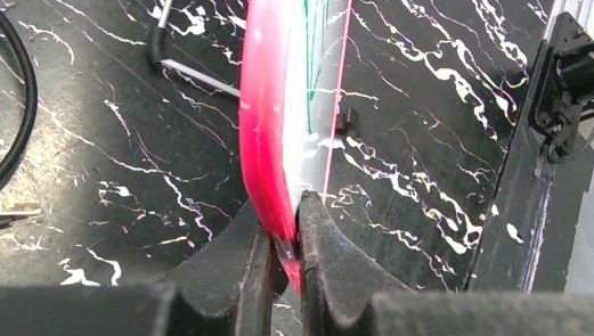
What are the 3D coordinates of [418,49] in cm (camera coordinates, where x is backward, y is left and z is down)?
(-47.6, -11.9, -11.6)

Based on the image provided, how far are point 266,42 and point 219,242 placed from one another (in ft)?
0.13

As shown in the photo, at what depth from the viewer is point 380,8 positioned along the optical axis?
1.510 ft

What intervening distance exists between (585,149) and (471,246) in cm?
24.8

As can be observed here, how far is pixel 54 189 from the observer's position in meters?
0.29

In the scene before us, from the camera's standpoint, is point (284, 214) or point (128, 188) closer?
point (284, 214)

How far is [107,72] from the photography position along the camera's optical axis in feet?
1.03

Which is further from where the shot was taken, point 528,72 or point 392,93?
point 528,72

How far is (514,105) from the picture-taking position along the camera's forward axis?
1.761ft

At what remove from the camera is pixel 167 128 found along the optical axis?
32.9 cm

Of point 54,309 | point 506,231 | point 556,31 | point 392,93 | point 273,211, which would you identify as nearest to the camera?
point 54,309

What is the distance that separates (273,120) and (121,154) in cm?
24.5

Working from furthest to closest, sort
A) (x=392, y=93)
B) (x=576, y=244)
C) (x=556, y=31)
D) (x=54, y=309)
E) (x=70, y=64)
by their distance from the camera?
(x=556, y=31) → (x=576, y=244) → (x=392, y=93) → (x=70, y=64) → (x=54, y=309)

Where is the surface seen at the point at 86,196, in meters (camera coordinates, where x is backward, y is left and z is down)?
(-0.295, 0.126, 0.017)

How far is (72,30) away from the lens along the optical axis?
308 millimetres

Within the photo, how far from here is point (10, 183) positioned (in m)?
0.28

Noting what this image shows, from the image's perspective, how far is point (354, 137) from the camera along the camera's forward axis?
0.41 metres

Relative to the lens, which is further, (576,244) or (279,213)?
(576,244)

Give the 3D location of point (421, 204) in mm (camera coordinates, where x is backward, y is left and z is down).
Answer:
(-434, -109, 31)

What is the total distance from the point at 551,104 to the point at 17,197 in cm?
53.5

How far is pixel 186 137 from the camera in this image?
33.5 centimetres

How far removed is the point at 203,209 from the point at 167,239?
0.03 meters

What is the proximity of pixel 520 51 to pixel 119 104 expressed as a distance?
18.16 inches
